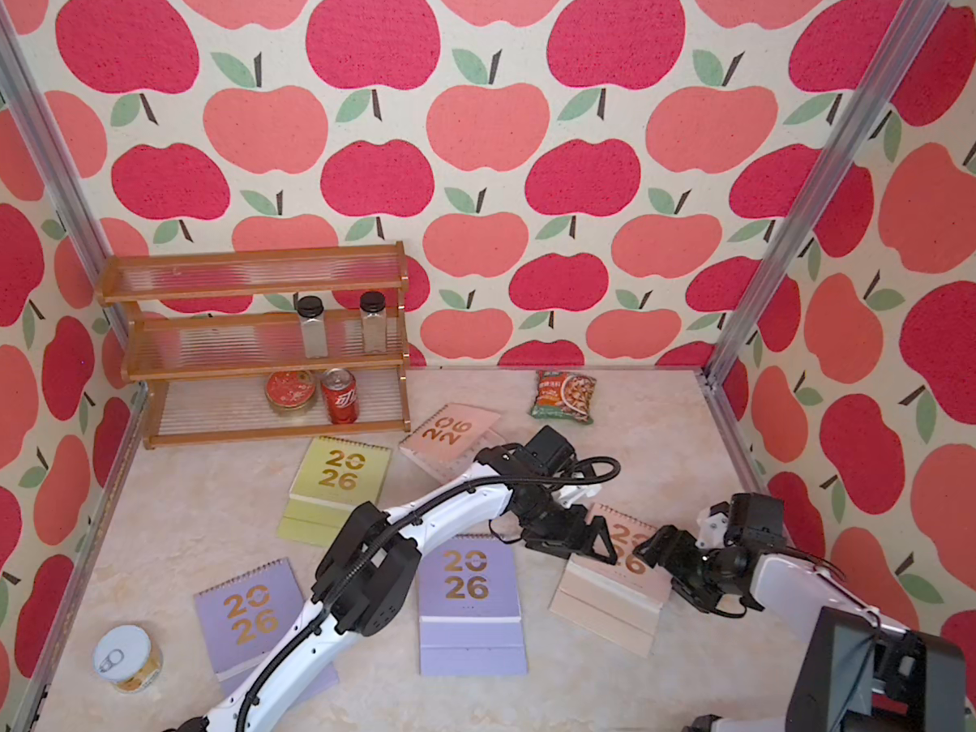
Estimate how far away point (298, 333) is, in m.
0.991
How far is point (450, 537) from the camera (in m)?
0.707
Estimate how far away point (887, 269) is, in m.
0.839
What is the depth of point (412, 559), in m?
0.622
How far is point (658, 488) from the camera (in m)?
1.055
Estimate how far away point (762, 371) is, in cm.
111.5
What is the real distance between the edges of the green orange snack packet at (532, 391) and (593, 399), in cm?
11.4
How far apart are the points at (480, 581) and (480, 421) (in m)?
0.297
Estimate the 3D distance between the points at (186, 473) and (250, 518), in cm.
16.4
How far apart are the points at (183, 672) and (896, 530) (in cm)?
100.6
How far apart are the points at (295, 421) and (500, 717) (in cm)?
63.4
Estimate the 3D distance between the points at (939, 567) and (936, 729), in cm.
43.0
